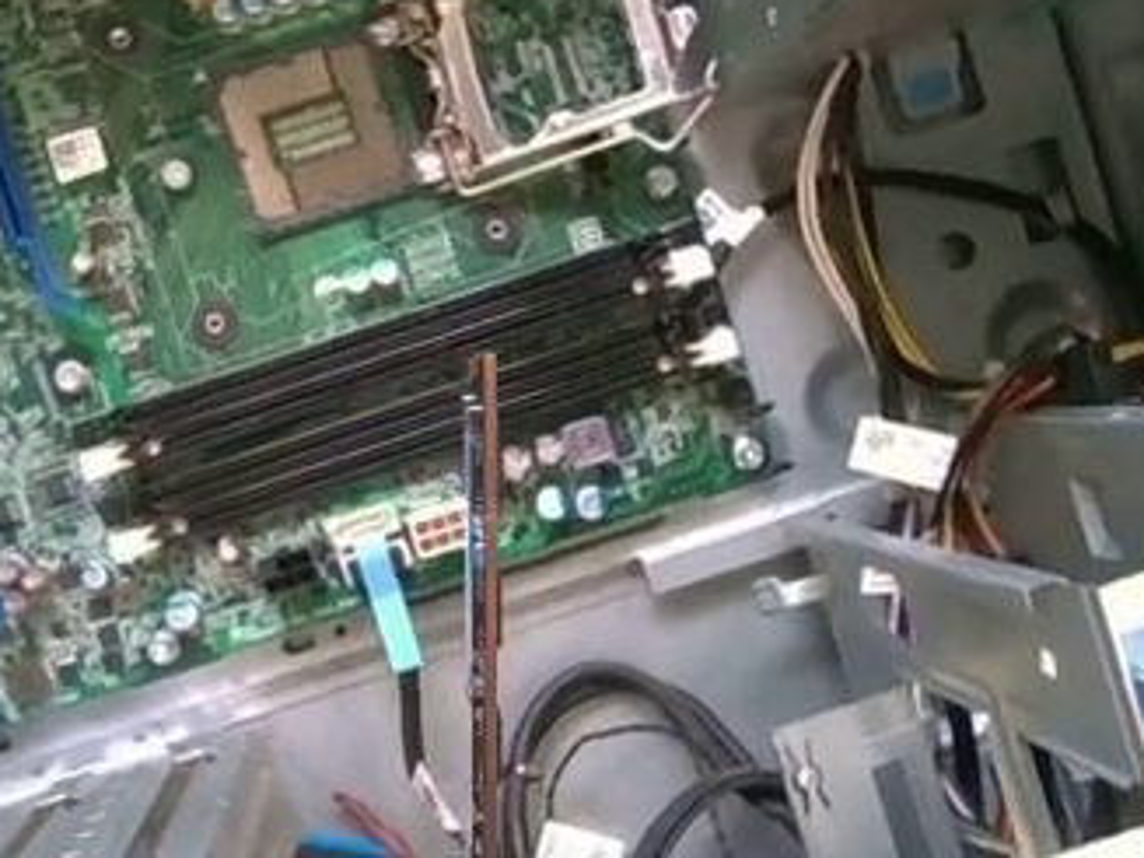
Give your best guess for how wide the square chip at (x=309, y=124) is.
4.0 centimeters
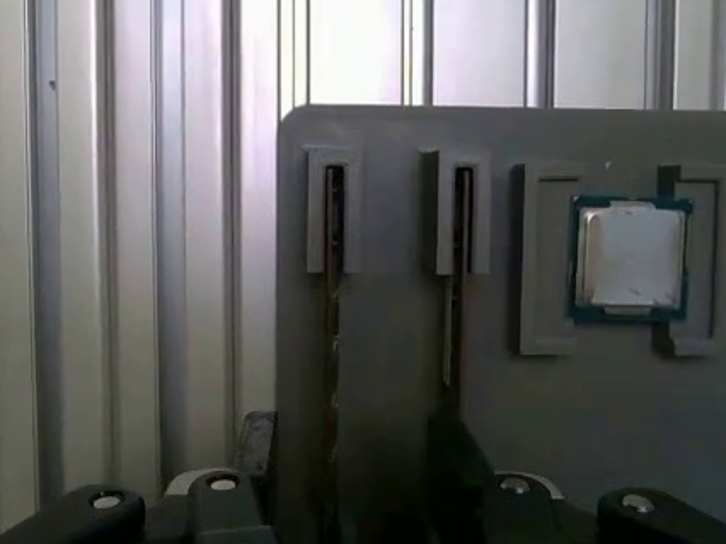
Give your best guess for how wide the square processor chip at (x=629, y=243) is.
3.4 centimeters
